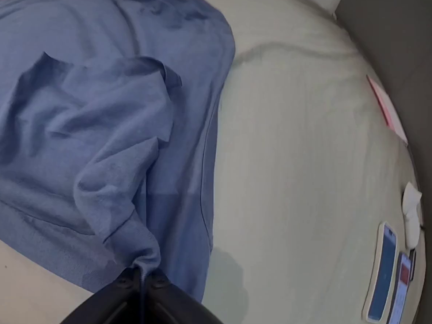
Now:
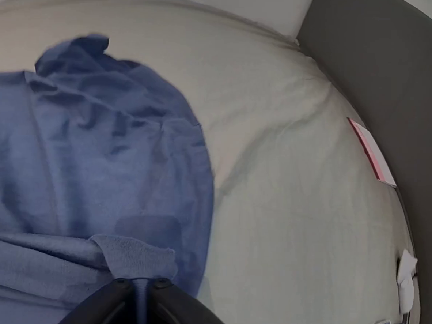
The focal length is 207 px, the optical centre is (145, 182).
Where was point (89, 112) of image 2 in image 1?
[158, 6]
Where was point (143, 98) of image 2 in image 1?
[195, 6]
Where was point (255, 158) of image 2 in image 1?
[271, 54]
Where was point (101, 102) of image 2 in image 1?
[166, 2]
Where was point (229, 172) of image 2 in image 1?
[251, 53]
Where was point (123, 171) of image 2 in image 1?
[182, 33]
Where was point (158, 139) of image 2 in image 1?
[205, 25]
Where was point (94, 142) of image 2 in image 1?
[164, 19]
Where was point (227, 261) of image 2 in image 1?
[248, 88]
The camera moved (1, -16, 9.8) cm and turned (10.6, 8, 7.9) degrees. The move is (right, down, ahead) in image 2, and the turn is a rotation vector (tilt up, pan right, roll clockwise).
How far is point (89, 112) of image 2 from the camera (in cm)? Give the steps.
Match in image 1: (158, 6)
Lens distortion: too large to triangulate
Depth by eye ≈ 20.9 cm
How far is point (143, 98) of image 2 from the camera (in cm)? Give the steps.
Match in image 1: (195, 6)
Lens distortion: too large to triangulate
Depth by eye ≈ 23.7 cm
